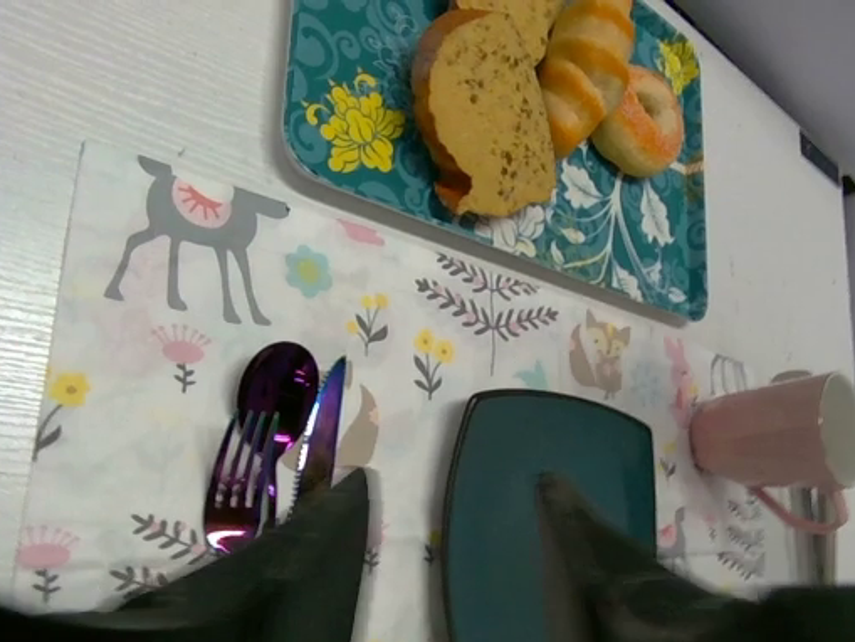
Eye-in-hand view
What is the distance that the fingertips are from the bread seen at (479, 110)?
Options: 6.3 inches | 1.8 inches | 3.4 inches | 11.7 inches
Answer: 11.7 inches
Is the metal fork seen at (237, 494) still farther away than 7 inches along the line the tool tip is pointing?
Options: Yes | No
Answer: No
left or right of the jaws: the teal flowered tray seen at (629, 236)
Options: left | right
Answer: right
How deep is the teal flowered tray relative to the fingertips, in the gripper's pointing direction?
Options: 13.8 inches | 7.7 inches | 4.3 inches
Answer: 13.8 inches
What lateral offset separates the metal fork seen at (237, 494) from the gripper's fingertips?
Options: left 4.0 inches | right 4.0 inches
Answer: left 4.0 inches
